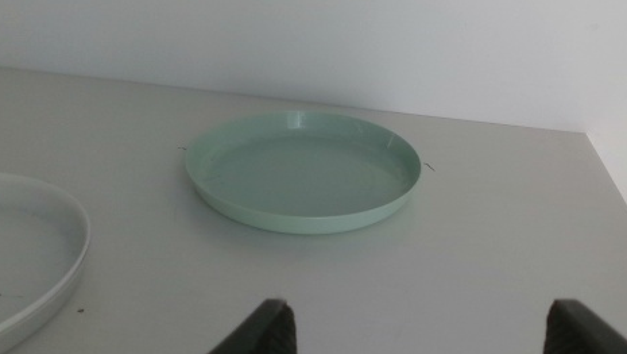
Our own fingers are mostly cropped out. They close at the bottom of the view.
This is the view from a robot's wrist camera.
Should you shift left or right to be lined up with the pale mint green bowl at (304,172)?
Answer:
left
Estimate how much forward motion is left before the fingertips draw even with the pale mint green bowl at (304,172). Use millimeters. Roughly is fine. Number only.
Answer:
369
